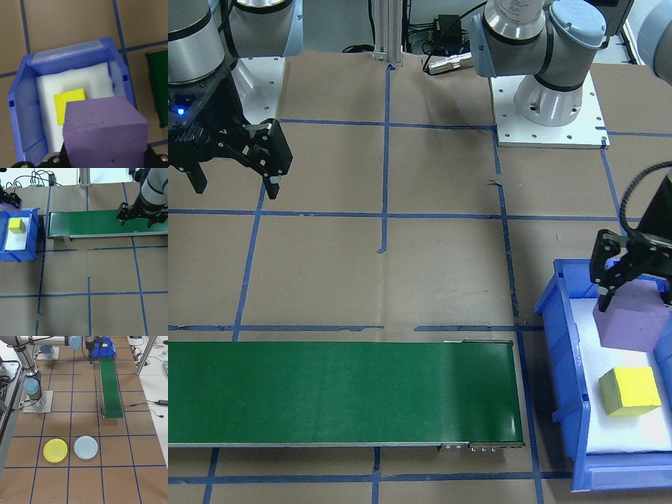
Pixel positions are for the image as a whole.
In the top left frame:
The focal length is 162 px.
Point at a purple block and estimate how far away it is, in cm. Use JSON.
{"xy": [105, 130], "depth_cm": 10.8}
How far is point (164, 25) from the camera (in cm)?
41.1
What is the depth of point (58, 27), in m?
0.416
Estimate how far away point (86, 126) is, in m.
0.110
